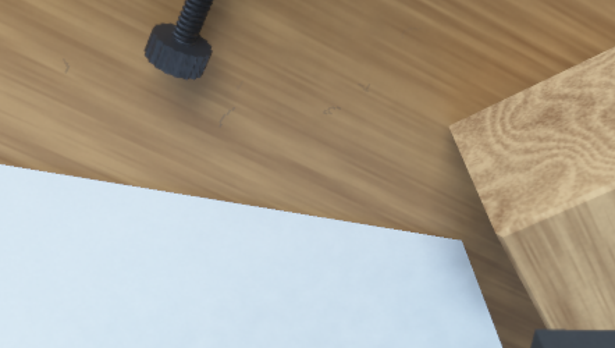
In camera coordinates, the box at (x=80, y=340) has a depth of 11 centimeters.
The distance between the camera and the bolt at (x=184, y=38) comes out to 13 centimeters.
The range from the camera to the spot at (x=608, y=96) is 13 centimeters.
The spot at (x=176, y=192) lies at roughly 15 centimeters from the camera.
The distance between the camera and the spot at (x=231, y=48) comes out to 14 centimeters.
